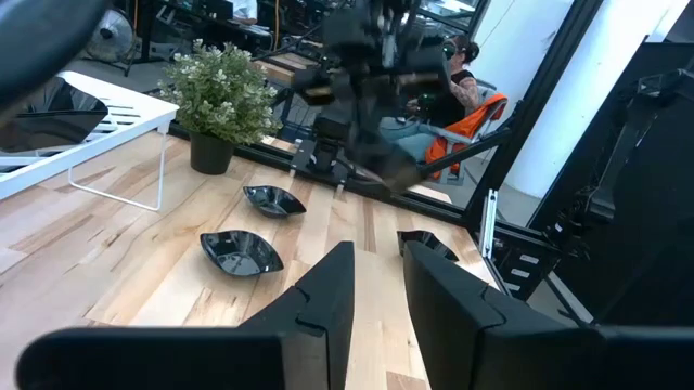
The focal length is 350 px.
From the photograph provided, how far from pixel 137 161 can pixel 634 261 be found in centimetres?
243.1

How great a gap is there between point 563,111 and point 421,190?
309.3 centimetres

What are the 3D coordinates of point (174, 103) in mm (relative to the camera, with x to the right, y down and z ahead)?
(-274, -149, 547)

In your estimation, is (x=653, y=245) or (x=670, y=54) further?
(x=670, y=54)

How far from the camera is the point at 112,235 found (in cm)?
43.0

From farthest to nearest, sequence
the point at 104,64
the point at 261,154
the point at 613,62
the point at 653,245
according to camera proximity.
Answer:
1. the point at 104,64
2. the point at 613,62
3. the point at 653,245
4. the point at 261,154

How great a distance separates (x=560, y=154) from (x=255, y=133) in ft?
11.350

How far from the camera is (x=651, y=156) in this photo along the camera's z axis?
2.034 m

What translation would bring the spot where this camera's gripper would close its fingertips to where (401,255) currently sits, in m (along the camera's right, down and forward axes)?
(0.081, 0.079, 0.500)

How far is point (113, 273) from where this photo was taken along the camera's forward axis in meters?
0.382

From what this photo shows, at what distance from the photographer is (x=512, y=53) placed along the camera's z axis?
3591 millimetres

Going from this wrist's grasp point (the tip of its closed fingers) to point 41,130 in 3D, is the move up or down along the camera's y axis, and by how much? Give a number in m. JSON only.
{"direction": "up", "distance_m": 0.072}

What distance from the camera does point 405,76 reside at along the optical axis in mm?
395

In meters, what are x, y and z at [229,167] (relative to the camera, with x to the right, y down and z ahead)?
(-0.236, -0.062, 0.692)

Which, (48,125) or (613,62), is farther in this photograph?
(613,62)

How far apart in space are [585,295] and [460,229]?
200.9 centimetres

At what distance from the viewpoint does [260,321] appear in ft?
0.197

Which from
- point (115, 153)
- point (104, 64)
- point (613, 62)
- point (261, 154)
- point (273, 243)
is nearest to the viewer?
point (273, 243)

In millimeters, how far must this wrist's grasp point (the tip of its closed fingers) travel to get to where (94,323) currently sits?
342

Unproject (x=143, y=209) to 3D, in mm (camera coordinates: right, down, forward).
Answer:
(-291, 15, 493)

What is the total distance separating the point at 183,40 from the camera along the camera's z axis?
362.4 centimetres

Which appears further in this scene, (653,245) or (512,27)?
(512,27)

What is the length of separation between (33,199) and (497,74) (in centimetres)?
399.7

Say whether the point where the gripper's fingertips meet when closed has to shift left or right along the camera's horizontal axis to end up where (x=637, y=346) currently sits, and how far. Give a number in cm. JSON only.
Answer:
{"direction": "right", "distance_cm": 1.9}

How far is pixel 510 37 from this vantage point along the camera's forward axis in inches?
140.02

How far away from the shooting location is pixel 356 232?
0.630 m

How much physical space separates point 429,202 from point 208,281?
54.6 cm
